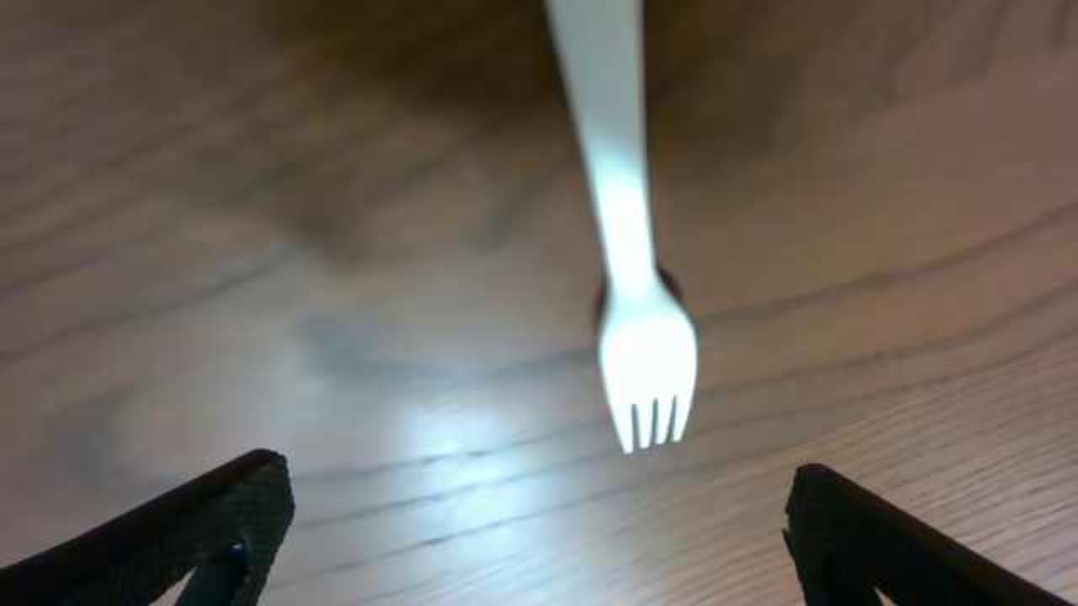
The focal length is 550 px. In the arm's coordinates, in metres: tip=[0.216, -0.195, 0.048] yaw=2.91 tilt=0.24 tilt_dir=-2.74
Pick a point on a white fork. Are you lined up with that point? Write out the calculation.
White fork: pixel (645, 334)
Where the gripper would land: (493, 364)
Error right in the picture ≈ 0.042 m
Error up in the picture ≈ 0.008 m
Picture right, in the arm's axes = (cos(yaw), sin(yaw)) = (cos(2.91), sin(2.91)) = (-0.973, 0.230)
Picture up, in the arm's axes = (-sin(yaw), cos(yaw)) = (-0.230, -0.973)
Move = error right × picture right + error up × picture up = 0.042 × (-0.973, 0.230) + 0.008 × (-0.230, -0.973) = (-0.043, 0.002) m
Target = tip + move = (0.216, -0.195) + (-0.043, 0.002) = (0.173, -0.193) m
Length of the move = √((-0.043)² + 0.002²) = 0.043 m
Lined up (within 0.02 m)? 0.043 ≥ 0.02, so no
